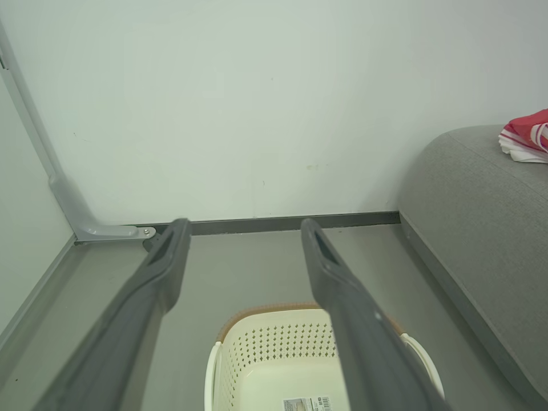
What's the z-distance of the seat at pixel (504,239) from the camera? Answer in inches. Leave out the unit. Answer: 19.4
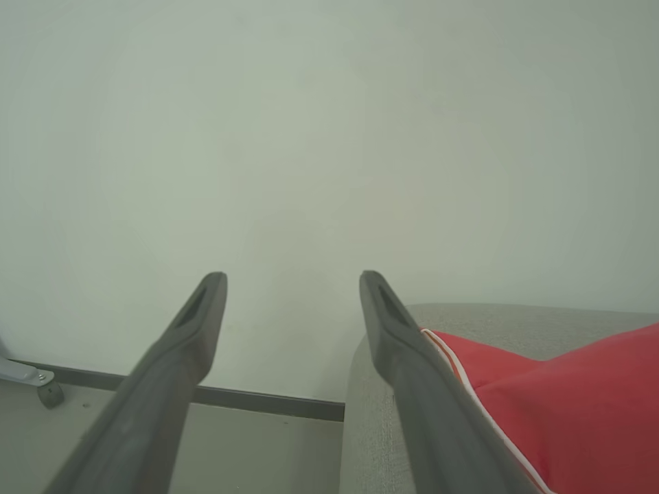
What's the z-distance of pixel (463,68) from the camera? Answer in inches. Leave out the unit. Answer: 17.3
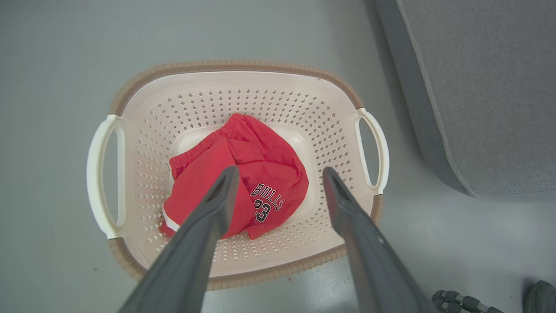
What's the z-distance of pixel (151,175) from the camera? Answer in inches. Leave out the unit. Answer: 11.2
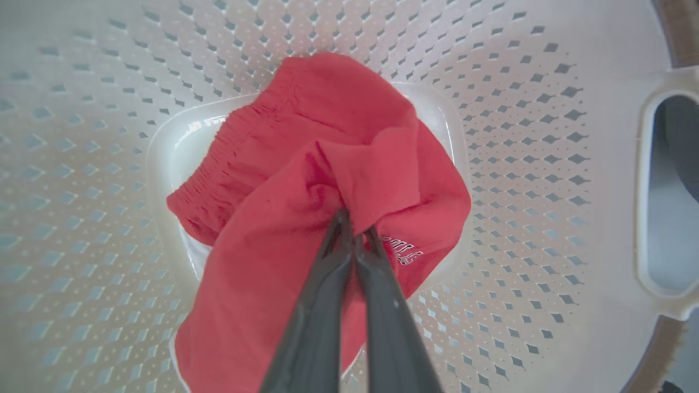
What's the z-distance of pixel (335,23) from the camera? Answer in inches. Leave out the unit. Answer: 5.7
